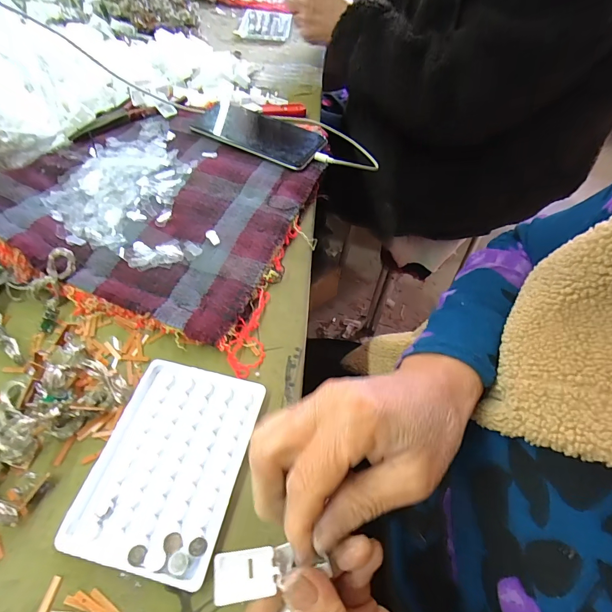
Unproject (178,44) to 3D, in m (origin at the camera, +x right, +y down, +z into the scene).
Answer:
(-0.206, -0.422, 0.602)

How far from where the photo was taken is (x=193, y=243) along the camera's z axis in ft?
1.174

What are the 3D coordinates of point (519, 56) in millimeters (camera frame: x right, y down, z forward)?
(268, -313, 458)

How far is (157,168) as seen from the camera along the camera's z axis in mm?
423

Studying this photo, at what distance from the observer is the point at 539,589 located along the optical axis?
191 mm

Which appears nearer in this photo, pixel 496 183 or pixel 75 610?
pixel 75 610

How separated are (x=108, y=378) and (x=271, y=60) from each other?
0.623 meters

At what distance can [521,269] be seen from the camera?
11.92 inches

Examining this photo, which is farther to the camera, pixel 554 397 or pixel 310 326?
pixel 310 326

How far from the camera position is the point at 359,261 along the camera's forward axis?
4.591 feet

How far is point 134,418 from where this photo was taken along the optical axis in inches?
10.88

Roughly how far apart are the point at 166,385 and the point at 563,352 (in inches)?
10.62

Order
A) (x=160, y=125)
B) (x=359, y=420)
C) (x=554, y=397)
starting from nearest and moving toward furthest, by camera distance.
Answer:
1. (x=359, y=420)
2. (x=554, y=397)
3. (x=160, y=125)

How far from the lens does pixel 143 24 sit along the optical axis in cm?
65.0

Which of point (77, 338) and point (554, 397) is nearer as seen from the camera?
point (554, 397)

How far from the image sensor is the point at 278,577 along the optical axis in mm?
177

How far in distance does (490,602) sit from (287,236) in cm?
32.7

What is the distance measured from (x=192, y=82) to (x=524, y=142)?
53.4 centimetres

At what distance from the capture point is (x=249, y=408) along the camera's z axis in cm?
28.2

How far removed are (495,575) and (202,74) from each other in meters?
0.679

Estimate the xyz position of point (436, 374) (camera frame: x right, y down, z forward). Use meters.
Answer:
(0.078, 0.041, 0.220)

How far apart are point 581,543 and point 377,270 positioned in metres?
1.249

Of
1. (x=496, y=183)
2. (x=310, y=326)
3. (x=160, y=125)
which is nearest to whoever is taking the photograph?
(x=160, y=125)
